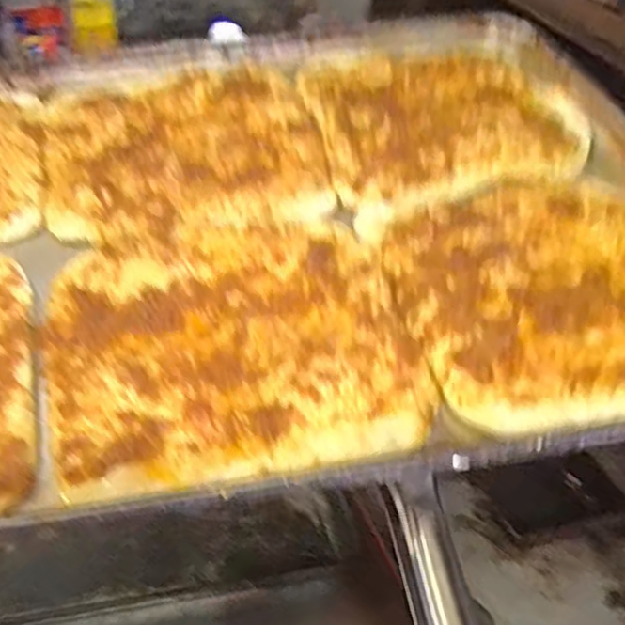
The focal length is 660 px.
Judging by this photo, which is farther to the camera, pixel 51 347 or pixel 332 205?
pixel 332 205

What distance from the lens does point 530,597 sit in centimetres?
51.9

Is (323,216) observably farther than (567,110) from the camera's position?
No

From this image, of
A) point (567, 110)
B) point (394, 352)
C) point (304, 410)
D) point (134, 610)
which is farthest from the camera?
point (134, 610)

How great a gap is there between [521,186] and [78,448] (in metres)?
0.342

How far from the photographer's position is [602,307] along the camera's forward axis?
0.409 metres

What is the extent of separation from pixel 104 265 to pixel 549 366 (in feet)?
0.819

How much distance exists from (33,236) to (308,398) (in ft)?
0.743

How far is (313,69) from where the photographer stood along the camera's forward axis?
58.6 cm

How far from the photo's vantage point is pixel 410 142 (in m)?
0.527

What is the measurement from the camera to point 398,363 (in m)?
0.360

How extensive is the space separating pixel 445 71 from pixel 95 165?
28.7 centimetres

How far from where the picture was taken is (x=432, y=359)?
367 millimetres

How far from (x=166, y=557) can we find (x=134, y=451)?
19.51 inches

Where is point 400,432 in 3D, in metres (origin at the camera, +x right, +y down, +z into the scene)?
(0.042, 0.059, 0.322)

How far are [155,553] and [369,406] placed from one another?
512mm

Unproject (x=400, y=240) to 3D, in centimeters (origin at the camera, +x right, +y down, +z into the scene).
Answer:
(5.1, -4.0, 44.3)

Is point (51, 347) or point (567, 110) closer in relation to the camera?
point (51, 347)

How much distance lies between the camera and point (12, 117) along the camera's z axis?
0.491m

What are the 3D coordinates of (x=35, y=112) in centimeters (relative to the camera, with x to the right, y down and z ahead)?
(-20.8, -14.5, 51.2)

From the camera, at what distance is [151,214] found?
1.420 feet

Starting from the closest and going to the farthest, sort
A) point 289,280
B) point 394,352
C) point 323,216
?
1. point 394,352
2. point 289,280
3. point 323,216

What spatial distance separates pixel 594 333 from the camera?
39.4 cm
